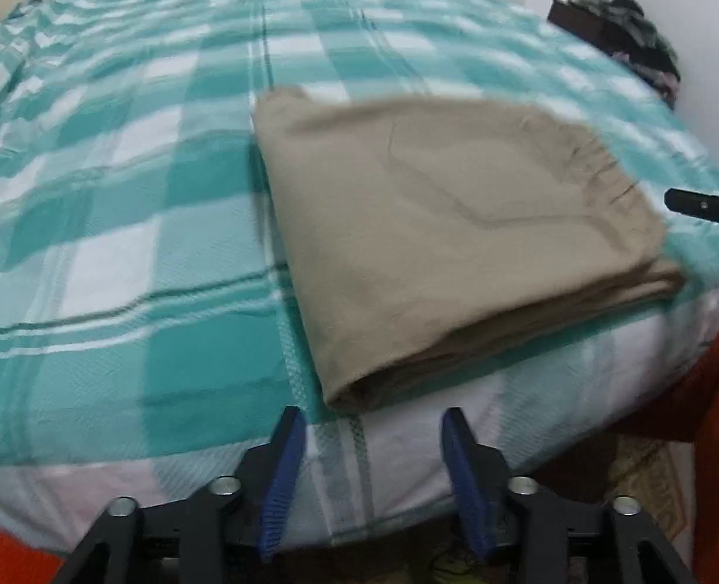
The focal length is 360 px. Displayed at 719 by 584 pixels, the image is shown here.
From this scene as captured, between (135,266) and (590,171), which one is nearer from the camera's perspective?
(135,266)

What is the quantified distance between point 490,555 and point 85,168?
39.5 cm

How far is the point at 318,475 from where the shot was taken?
147 millimetres

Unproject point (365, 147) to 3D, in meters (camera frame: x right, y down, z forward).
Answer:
(0.003, -0.092, 0.217)

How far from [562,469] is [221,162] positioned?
0.750m

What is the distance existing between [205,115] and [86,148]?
0.139m

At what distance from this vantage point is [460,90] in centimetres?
36.9

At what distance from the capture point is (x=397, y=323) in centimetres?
13.8

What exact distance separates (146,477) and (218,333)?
0.078 meters

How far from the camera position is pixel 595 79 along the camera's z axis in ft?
1.726

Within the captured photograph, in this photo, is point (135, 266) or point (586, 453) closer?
point (135, 266)

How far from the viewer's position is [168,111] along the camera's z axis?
0.307 m

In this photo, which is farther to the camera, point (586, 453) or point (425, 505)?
point (586, 453)

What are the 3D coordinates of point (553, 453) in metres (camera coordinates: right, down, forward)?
(0.128, 0.105, 0.197)

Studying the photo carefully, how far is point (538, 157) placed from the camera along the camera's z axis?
0.788ft

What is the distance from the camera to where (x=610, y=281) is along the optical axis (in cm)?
15.9

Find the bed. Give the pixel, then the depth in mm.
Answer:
(82, 263), 195 mm

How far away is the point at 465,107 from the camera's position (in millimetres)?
247
